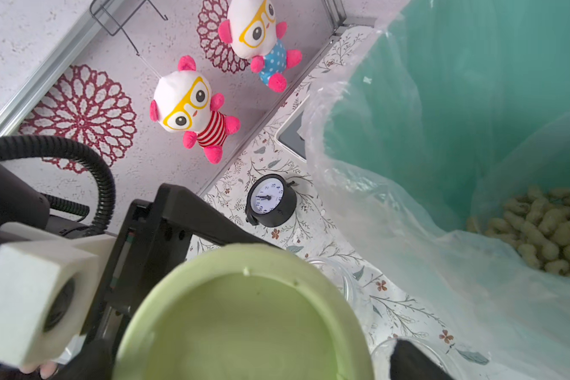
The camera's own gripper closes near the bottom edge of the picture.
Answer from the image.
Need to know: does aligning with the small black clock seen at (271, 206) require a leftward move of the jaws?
no

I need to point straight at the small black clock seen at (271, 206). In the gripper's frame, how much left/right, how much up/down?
right: 3.1 cm, down: 15.9 cm

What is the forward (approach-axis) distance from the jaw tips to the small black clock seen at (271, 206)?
approx. 39.0 cm

